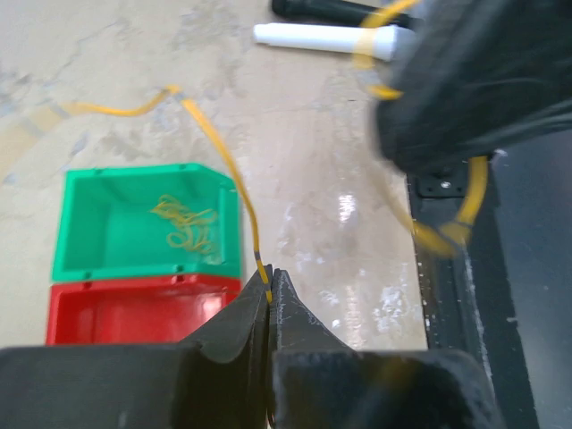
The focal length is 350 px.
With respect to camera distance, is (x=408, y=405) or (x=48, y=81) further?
(x=48, y=81)

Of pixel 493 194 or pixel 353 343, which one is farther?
pixel 493 194

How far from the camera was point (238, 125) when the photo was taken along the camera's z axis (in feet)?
1.605

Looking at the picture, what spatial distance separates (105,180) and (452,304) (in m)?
0.429

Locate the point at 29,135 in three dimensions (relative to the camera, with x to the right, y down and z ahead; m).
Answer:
(-0.355, -0.111, 0.466)

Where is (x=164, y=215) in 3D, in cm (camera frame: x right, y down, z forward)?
(-15.8, -0.2, 43.4)

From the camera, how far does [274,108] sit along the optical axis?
50.1 centimetres

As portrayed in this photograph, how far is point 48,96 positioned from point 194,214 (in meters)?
0.283

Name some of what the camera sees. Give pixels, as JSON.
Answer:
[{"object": "thin yellow cable", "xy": [256, 250]}]

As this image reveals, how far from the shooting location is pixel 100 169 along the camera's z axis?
0.374 meters

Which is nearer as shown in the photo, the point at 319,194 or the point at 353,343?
the point at 353,343

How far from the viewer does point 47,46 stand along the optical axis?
1.682 ft

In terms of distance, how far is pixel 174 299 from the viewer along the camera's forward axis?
407mm

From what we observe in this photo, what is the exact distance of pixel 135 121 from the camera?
0.482 m

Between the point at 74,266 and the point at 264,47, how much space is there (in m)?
0.404

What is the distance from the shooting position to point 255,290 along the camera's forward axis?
0.115 meters

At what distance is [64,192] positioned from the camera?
0.361m

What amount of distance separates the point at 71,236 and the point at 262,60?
35.9cm
